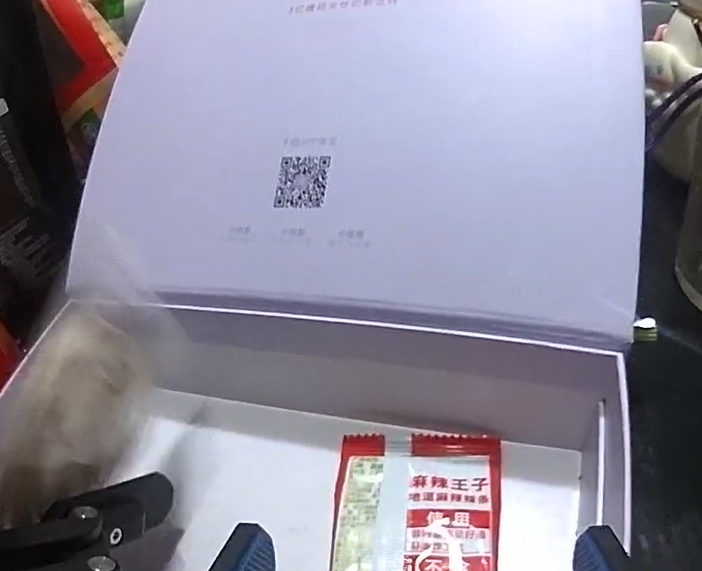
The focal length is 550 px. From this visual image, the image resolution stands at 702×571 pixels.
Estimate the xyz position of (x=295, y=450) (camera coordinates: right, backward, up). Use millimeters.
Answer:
(-23, -206, -63)

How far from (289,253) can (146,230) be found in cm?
6.7

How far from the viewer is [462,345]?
0.166 meters

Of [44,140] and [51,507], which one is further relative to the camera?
[44,140]

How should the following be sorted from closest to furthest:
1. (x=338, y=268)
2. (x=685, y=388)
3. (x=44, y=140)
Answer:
(x=338, y=268), (x=685, y=388), (x=44, y=140)

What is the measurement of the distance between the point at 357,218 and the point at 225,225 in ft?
0.165

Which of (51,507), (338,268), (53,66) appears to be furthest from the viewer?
(53,66)

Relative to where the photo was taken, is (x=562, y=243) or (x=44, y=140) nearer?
(x=562, y=243)

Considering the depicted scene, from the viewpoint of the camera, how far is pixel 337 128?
188 mm

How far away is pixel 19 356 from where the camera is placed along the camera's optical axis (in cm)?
26.5

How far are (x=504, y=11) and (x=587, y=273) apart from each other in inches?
3.99

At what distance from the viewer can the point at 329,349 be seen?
7.38 inches

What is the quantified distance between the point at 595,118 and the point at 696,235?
4.06 inches

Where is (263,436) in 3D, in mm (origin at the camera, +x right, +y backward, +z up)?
(-36, -213, -59)

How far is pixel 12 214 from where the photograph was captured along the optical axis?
0.266 m

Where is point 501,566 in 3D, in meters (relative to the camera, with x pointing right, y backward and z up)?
(0.048, -0.157, -0.091)

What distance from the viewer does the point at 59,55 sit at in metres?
0.237

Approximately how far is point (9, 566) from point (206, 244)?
0.129m

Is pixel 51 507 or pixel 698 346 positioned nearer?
pixel 51 507

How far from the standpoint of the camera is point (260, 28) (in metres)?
0.210

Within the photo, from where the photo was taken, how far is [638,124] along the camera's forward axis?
0.156 metres

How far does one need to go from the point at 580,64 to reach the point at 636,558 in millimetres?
171

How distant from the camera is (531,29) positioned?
17.3 cm
